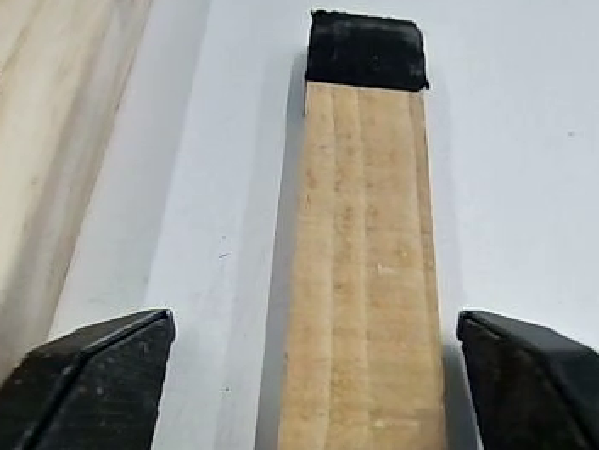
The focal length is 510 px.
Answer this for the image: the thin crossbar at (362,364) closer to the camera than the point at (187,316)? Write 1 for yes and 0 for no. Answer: 1
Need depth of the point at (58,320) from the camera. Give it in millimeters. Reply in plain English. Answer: The point at (58,320) lies at roughly 106 mm from the camera.
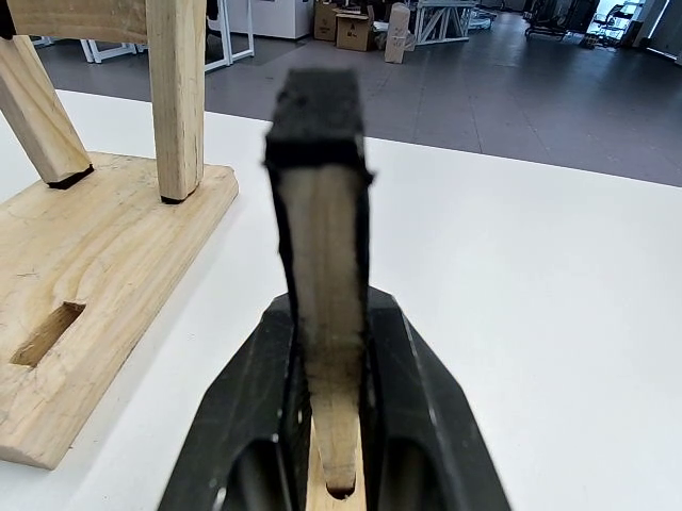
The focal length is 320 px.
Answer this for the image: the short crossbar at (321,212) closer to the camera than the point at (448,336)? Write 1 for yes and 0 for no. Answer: 1
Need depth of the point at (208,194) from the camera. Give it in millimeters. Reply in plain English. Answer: The point at (208,194) lies at roughly 232 mm from the camera.
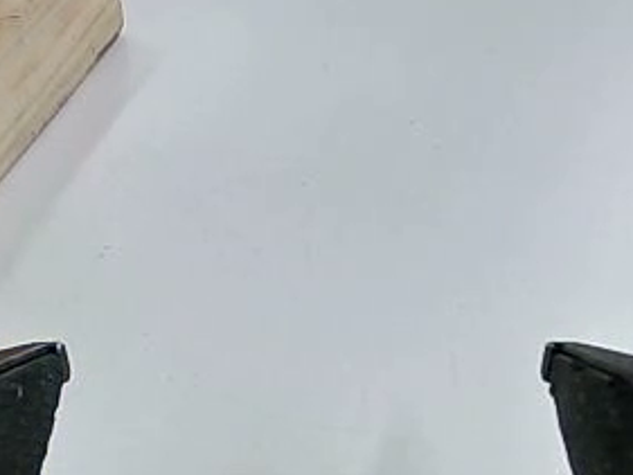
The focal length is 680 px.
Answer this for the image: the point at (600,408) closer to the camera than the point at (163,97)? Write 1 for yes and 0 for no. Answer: 1
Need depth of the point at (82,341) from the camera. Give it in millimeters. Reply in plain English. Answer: The point at (82,341) lies at roughly 138 mm from the camera.
